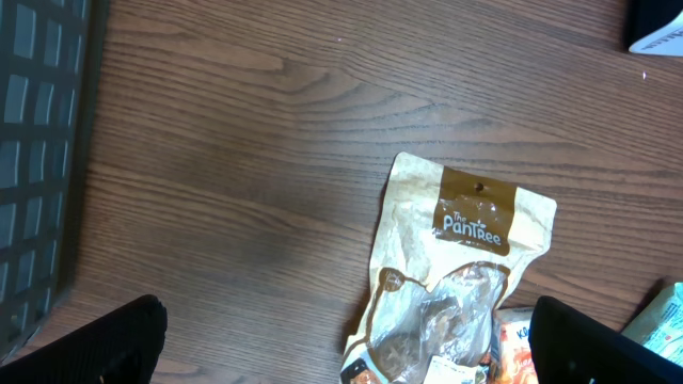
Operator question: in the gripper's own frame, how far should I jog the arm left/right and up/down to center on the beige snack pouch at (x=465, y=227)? Aligning the claw with the beige snack pouch at (x=465, y=227) in gripper coordinates takes 10.2 cm right and 8.0 cm down.
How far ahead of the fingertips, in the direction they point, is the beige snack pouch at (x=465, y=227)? The approach depth from the fingertips to the beige snack pouch at (x=465, y=227) is about 17.6 cm.
